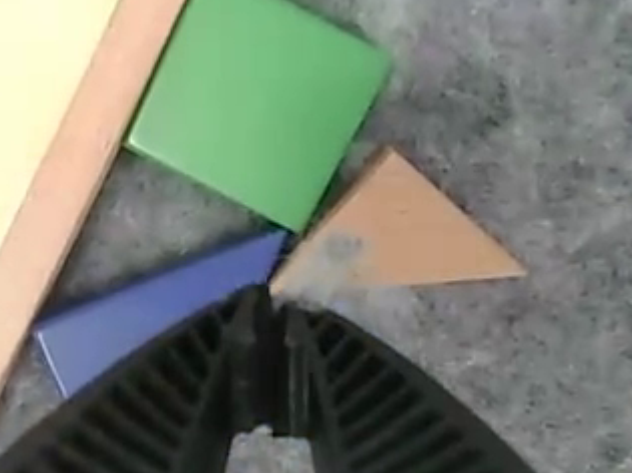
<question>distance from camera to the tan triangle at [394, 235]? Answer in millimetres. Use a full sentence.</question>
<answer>The camera depth at the tan triangle at [394, 235] is 166 mm.</answer>
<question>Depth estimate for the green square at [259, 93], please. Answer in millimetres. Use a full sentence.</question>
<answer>The green square at [259, 93] appears at a camera distance of 161 mm.</answer>
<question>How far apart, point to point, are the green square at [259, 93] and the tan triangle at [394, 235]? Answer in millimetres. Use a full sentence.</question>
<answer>The real-world distance between the green square at [259, 93] and the tan triangle at [394, 235] is approximately 36 mm.</answer>
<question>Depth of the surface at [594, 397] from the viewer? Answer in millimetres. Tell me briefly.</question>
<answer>The depth of the surface at [594, 397] is 180 mm.</answer>
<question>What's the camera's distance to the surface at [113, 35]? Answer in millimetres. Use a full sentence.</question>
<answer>The camera's distance to the surface at [113, 35] comes out to 161 mm.</answer>
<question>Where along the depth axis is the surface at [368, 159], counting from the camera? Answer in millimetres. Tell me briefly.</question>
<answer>The camera depth at the surface at [368, 159] is 169 mm.</answer>
